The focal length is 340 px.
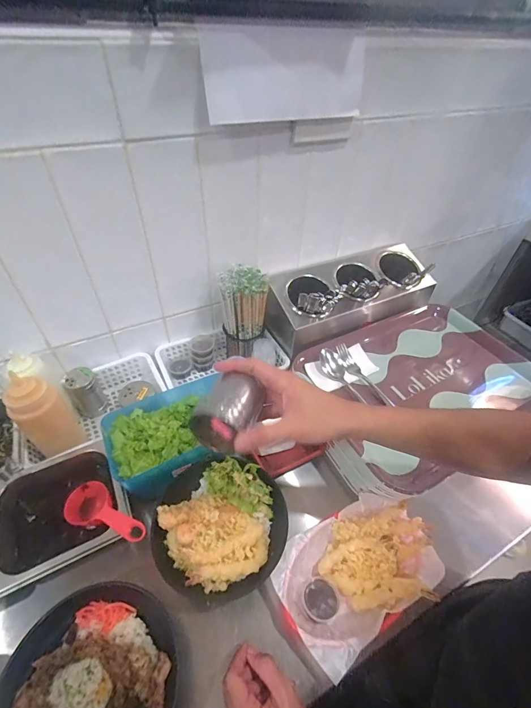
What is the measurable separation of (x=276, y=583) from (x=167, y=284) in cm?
50.8

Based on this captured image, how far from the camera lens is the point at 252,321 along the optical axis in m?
0.653

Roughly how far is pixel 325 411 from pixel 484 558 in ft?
1.319

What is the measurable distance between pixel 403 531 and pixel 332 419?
0.895ft

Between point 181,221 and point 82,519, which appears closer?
point 82,519

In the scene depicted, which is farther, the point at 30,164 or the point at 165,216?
the point at 165,216

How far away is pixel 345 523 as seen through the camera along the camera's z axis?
0.506 meters

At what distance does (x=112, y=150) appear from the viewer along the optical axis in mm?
456

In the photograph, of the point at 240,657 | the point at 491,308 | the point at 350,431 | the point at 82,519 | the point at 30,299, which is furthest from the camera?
the point at 491,308

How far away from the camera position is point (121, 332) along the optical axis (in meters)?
0.656

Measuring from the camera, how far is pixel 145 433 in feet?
1.781

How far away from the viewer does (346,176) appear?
0.703 meters

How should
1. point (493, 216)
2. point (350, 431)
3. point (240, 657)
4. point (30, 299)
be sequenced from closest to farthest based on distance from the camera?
point (350, 431) < point (240, 657) < point (30, 299) < point (493, 216)

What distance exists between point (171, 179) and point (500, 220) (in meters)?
1.044

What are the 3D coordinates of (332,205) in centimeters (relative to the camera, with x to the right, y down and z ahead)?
(14.5, -32.4, 73.6)

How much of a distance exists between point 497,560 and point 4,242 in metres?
0.858

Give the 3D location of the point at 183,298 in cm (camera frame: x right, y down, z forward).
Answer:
(-16.2, -10.9, 66.3)

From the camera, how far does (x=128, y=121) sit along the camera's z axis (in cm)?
44.3

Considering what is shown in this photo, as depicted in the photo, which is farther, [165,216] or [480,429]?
[165,216]

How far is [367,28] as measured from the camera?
0.504 meters

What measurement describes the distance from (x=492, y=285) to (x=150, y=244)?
1.207m

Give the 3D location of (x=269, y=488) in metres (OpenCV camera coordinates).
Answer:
(0.005, 0.200, 0.500)

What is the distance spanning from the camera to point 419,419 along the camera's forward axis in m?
0.362
